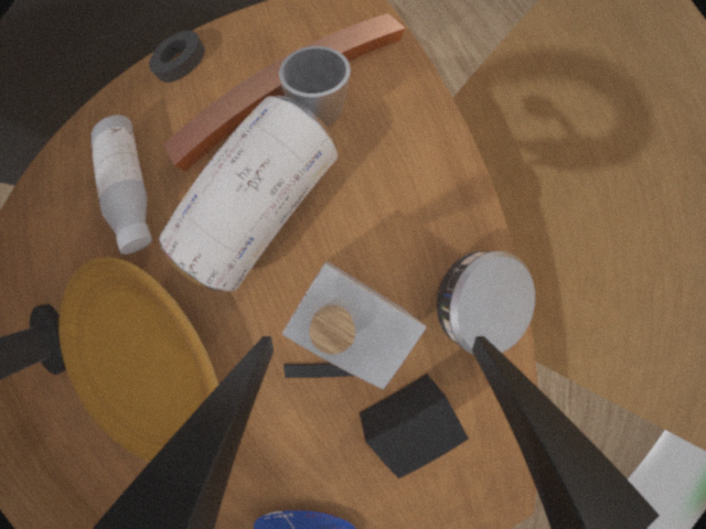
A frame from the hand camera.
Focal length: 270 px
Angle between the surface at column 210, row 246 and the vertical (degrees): 67
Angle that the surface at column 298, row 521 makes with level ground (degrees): 0
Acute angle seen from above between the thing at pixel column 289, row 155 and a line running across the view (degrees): 52
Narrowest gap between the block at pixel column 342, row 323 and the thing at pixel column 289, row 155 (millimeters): 37
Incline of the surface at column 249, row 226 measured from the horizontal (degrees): 45
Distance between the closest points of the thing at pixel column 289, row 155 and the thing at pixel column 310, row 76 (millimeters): 7
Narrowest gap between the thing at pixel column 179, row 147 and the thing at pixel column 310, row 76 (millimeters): 5
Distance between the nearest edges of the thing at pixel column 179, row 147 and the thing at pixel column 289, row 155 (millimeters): 22
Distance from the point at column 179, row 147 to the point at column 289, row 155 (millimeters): 114
